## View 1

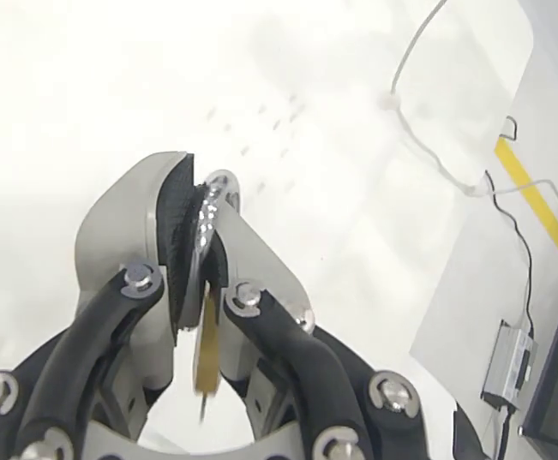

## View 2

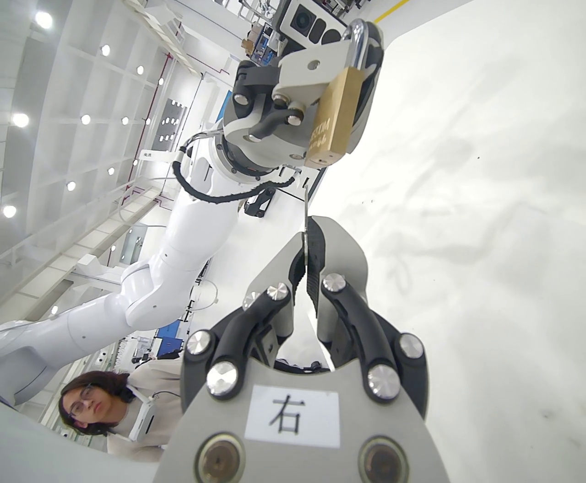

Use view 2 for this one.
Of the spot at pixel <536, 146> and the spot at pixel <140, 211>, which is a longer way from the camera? spot at pixel <140, 211>
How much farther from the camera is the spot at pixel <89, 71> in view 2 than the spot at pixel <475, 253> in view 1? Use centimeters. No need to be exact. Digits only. 161
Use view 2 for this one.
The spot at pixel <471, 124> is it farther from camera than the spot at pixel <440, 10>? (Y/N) N.
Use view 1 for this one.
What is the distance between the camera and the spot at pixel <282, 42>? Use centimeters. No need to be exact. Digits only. 27
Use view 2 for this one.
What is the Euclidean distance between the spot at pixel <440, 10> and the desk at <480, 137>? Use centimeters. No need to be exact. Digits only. 214
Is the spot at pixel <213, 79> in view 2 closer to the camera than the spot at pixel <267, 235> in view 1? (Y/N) N.
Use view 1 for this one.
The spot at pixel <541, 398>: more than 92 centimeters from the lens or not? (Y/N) Y.
